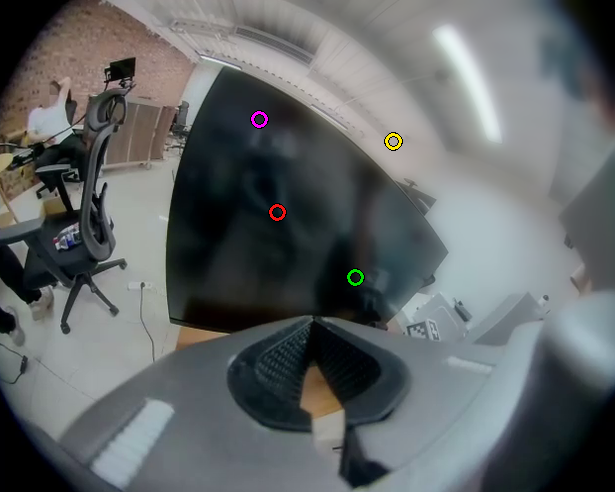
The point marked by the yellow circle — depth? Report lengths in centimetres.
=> Approx. 282.7 centimetres.
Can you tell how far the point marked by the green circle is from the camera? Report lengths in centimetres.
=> Approx. 25.9 centimetres.
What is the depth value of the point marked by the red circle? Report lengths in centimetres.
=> Approx. 16.0 centimetres.
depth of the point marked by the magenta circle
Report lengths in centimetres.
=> Approx. 10.8 centimetres.
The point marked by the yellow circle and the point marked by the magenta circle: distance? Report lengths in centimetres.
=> Approx. 415.8 centimetres.
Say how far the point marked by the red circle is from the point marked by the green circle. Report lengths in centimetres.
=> Approx. 18.1 centimetres.
